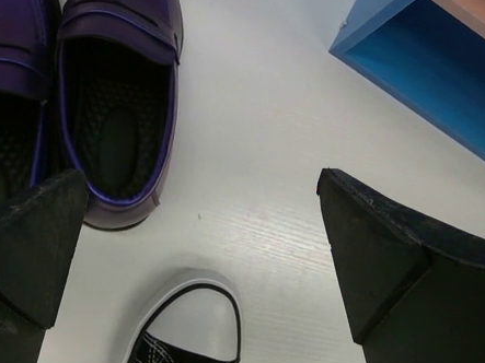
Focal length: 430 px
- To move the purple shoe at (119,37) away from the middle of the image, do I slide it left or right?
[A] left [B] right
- [A]
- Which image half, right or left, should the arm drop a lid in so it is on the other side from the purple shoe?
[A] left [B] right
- [B]
